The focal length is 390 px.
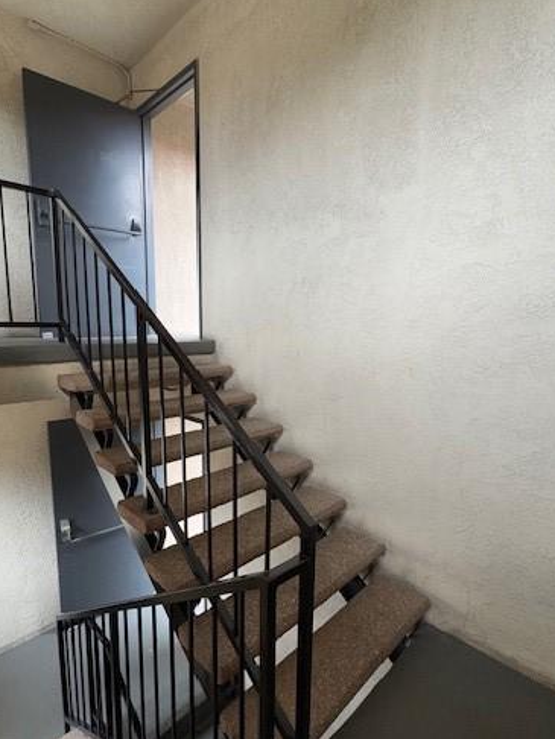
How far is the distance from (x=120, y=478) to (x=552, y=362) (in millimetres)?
1846

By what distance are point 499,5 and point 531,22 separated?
0.15 m

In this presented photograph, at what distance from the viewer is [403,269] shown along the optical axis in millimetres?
1861

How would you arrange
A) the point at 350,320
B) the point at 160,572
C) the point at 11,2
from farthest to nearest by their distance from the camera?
1. the point at 11,2
2. the point at 350,320
3. the point at 160,572

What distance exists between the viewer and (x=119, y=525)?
3.37 metres

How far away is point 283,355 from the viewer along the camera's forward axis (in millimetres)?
2389

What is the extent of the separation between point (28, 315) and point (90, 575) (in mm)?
2240

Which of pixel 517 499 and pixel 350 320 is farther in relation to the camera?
pixel 350 320

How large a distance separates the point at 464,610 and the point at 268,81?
2.93 meters

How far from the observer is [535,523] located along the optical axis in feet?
5.08

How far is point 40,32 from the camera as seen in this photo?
2986 mm

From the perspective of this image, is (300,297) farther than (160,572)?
Yes

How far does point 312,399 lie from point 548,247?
4.10 ft

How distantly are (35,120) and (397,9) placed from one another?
2431mm

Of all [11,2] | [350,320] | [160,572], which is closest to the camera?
[160,572]

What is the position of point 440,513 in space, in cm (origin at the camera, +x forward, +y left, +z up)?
(178, -72, -65)

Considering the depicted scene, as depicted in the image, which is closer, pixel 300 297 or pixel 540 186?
pixel 540 186

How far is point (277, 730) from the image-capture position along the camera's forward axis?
119 cm

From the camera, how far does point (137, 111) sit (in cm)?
331

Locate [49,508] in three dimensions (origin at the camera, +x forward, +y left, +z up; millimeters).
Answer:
(3192, 1923, -1178)

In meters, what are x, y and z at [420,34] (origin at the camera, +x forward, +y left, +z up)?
(1.75, -0.60, 1.42)

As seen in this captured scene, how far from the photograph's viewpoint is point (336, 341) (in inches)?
83.8

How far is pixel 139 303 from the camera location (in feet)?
4.97
